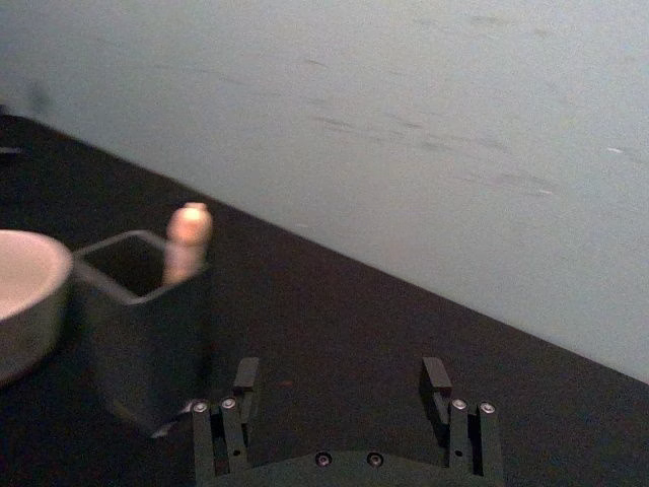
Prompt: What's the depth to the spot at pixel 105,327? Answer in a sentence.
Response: The distance between the lens and the spot at pixel 105,327 is 22.9 centimetres.

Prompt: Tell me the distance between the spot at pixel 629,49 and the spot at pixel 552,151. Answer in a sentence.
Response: The distance of the spot at pixel 629,49 from the spot at pixel 552,151 is about 9.2 centimetres.

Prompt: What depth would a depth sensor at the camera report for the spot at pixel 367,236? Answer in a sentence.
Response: In camera coordinates, the spot at pixel 367,236 has a depth of 50.4 centimetres.

